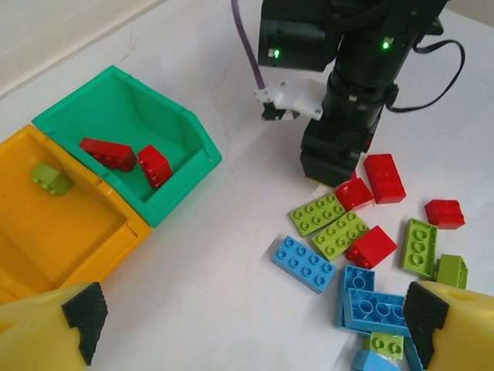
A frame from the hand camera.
Question: Could you work out how the bigger blue brick at (x=294, y=258) must move to reach the blue lego at (x=353, y=277), in terms of the camera's left/right, up/down and forward/back?
Answer: right 6.5 cm, down 2.1 cm and forward 0.1 cm

Question: Is the bigger blue brick at (x=294, y=258) more than 7 cm in width? Answer yes or no.
Answer: no

